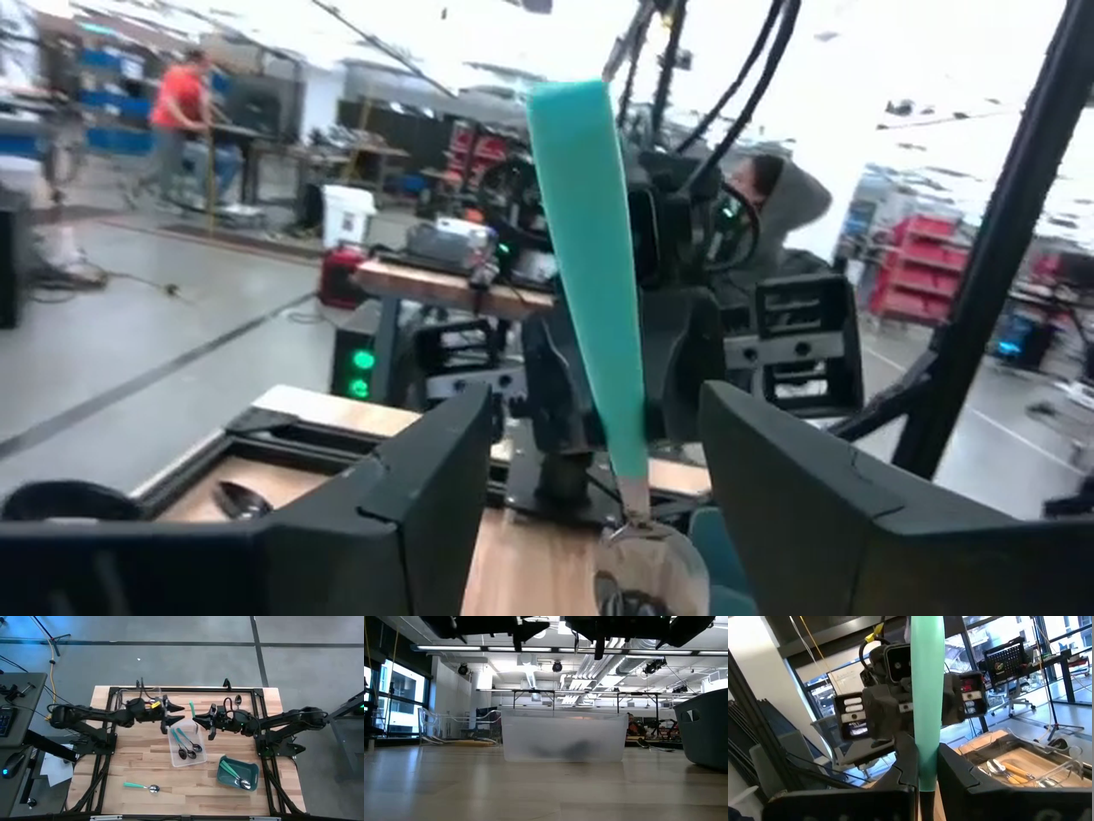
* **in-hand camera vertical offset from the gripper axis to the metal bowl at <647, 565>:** down 7.2 cm
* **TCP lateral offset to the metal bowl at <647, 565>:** right 1.9 cm
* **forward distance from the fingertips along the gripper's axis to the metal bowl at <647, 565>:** 3.3 cm
